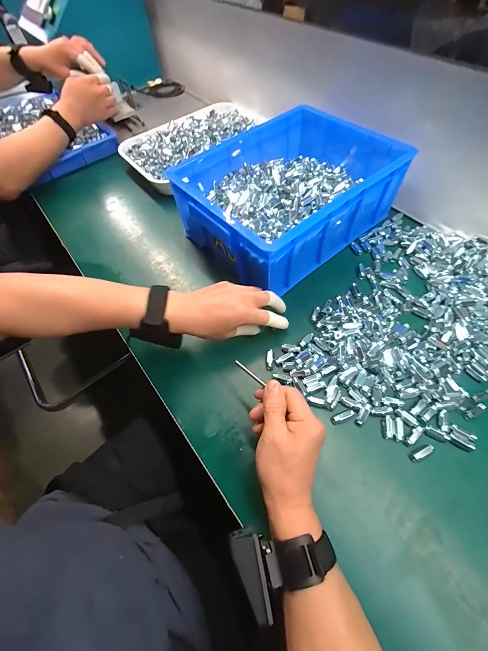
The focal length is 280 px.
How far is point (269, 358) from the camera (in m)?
0.41
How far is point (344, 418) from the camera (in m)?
0.36
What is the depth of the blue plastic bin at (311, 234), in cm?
52.4
